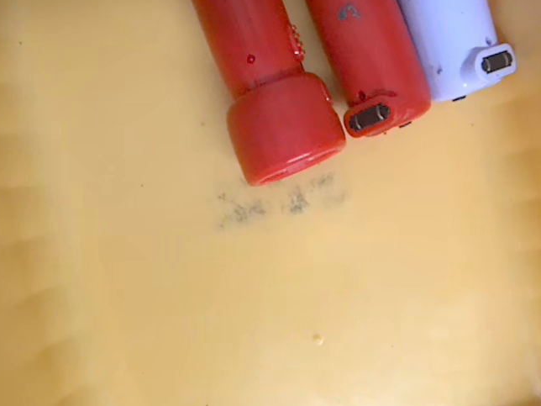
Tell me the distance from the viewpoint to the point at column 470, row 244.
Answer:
I'd estimate 10.4 inches.
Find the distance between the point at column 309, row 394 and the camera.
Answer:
10.6 inches or so.
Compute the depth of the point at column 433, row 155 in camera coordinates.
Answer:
Somewhere near 10.3 inches.
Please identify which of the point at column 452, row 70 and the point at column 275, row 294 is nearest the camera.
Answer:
the point at column 452, row 70
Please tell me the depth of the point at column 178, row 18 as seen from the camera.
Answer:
About 10.3 inches from the camera.
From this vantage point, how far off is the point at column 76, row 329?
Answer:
About 10.6 inches from the camera.
